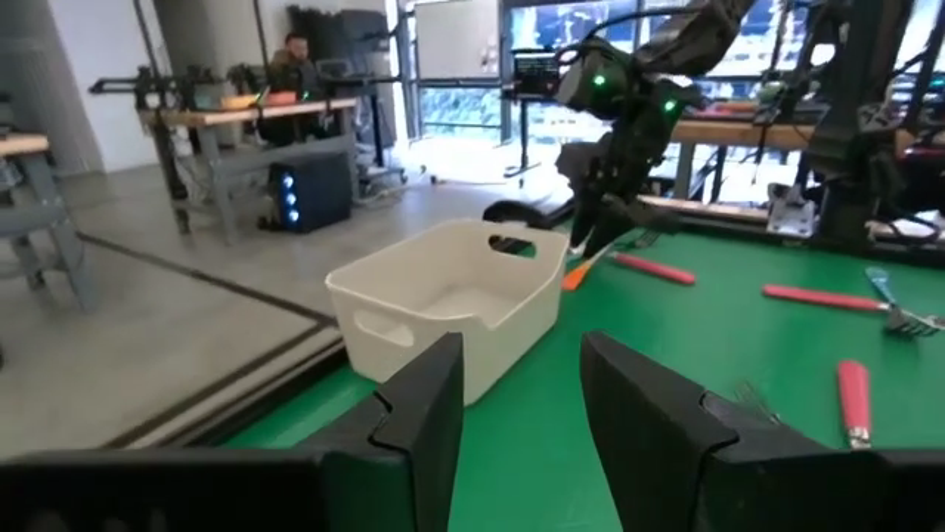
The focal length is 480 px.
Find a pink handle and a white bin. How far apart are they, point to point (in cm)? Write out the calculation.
Pink handle: at (854, 376), depth ≈ 36.0 cm
White bin: at (437, 285), depth ≈ 51.0 cm
Difference across the image ≈ 33.5 cm
Depth difference = 51.0 − 36.0 = 15.0 cm
Straight-line distance = √(difference across the image² + depth difference²) = √(33.5² + 15.0²) = 36.7 cm
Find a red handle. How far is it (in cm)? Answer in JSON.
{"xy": [821, 297], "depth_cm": 48.4}
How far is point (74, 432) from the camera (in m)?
1.600
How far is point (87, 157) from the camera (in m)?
4.775
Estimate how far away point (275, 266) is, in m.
2.920
